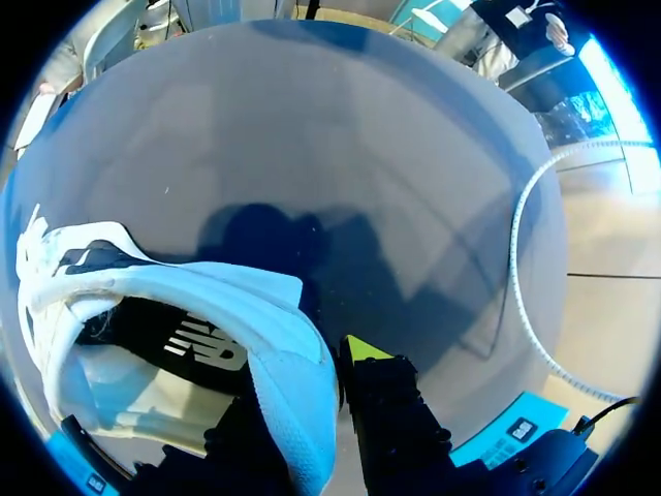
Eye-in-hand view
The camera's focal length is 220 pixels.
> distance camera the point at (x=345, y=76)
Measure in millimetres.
Somewhere near 162 mm.
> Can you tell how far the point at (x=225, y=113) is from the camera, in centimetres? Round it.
Its depth is about 14 cm.
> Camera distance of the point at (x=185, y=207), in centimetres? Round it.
Roughly 13 cm from the viewpoint.
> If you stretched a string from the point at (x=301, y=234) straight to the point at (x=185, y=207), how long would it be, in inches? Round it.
Around 4 in, point to point.
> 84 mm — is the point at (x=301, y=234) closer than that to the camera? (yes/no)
no
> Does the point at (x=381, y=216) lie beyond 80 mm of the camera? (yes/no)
yes
